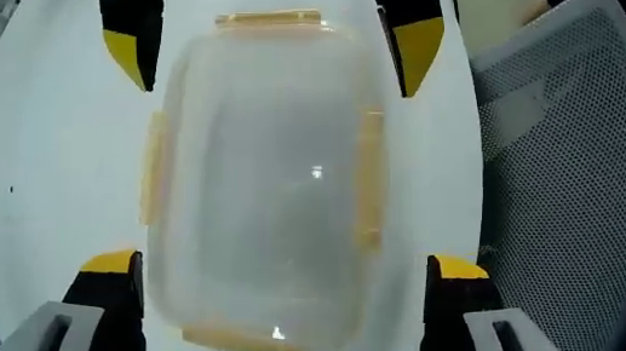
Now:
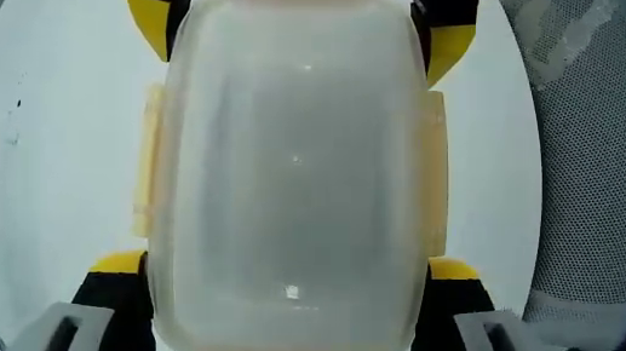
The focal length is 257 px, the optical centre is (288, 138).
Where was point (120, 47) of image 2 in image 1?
[76, 185]
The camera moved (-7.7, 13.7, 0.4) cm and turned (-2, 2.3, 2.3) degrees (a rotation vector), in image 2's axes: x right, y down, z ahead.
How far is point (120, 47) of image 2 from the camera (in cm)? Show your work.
Same point in image 1: (76, 185)
Lens distortion: too large to triangulate
Depth ≈ 19.0 cm
